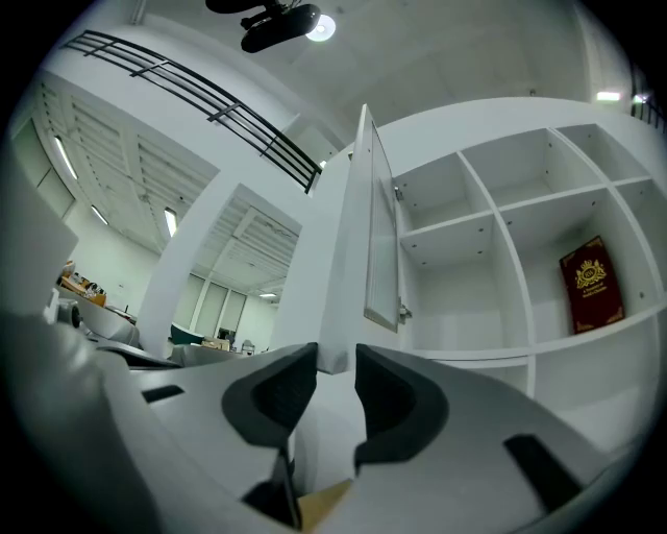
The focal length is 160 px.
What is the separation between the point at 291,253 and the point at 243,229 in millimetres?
984

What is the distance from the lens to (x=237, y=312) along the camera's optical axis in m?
5.56

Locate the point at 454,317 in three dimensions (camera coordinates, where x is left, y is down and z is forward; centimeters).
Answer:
(-40.3, 17.3, 44.7)

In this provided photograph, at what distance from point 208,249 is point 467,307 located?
13.369 ft

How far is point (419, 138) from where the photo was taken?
3.268 ft

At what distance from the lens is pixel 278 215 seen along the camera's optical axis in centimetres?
162.7

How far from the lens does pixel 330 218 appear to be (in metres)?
1.37

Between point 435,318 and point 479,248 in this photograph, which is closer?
point 479,248

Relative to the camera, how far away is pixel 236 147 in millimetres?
1221

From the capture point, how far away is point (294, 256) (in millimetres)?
1568

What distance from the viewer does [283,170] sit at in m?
1.94

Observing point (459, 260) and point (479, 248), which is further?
point (459, 260)

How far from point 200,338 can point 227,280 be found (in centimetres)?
218.6

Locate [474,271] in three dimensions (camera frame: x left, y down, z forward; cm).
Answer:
(-49.2, 1.8, 45.3)

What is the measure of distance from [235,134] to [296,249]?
1760mm

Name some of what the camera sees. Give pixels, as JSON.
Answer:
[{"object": "red book", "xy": [592, 284]}, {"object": "door", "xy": [365, 241]}]

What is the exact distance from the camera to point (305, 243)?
1502 millimetres

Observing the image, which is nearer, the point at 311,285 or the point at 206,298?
the point at 311,285
